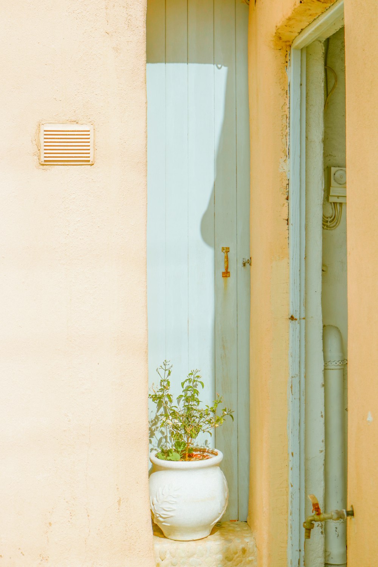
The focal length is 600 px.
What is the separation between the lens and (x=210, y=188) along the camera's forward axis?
3.30 meters

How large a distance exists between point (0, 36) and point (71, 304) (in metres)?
1.19

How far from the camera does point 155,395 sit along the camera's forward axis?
312cm

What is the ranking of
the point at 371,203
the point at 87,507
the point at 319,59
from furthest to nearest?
the point at 319,59, the point at 87,507, the point at 371,203

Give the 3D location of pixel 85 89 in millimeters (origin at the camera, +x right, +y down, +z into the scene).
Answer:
(-452, -844, 2592)

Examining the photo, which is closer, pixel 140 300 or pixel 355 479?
pixel 355 479

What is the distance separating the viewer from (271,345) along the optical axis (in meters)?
2.94

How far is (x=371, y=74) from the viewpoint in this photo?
5.77ft

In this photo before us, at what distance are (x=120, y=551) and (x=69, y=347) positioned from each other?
90cm

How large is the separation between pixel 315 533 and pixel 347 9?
7.78 feet

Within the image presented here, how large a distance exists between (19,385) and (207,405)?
1098mm

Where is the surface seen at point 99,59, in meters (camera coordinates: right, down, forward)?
(-0.39, -0.98, 2.60)

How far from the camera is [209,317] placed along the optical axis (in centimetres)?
329

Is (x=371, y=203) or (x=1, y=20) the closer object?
(x=371, y=203)

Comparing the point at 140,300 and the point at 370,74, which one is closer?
the point at 370,74

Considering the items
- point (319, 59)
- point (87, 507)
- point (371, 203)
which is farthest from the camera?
point (319, 59)

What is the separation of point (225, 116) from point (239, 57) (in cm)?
34

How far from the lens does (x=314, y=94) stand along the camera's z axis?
9.87 feet

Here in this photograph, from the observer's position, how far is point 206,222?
10.8ft

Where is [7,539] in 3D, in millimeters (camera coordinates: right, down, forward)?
(-759, 1072, 2492)

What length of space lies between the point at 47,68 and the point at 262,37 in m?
1.13

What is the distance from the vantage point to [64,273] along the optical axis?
2.58 metres

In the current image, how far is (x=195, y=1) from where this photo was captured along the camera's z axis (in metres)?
3.30
